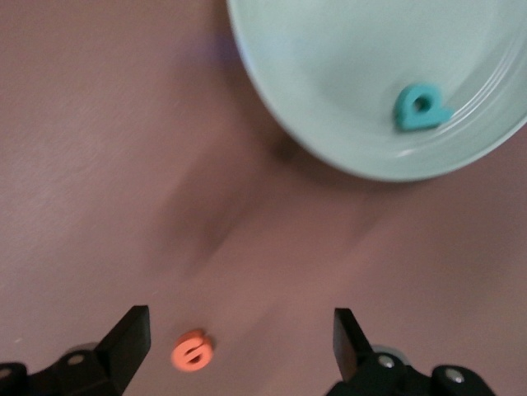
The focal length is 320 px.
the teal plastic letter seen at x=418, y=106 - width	2.9 centimeters
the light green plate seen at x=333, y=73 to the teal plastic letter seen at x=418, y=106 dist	5.8 centimeters
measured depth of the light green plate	17.6 centimeters
